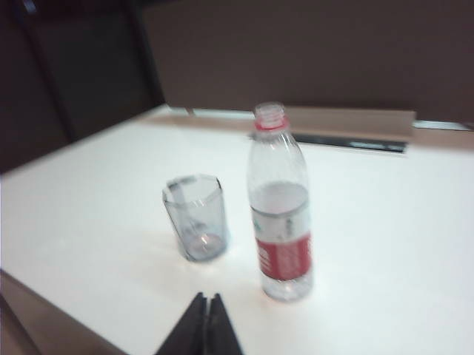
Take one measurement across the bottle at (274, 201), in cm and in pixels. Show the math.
Actual size ≈ 5.7 cm
Opposite edges: (250, 203), (307, 200)
Size in pixels = √((307 − 250)² + (203 − 200)²) = 57 px
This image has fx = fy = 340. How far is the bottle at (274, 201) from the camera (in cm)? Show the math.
Depth = focal length × actual size ÷ size in pixels = 340 × 5.7 ÷ 57 = 34.0 cm
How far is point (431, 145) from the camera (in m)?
0.678
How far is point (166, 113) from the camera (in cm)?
118.2
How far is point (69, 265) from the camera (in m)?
0.509
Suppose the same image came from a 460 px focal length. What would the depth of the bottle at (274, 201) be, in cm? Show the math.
Depth = focal length × actual size ÷ size in pixels = 460 × 5.7 ÷ 57 = 46.0 cm
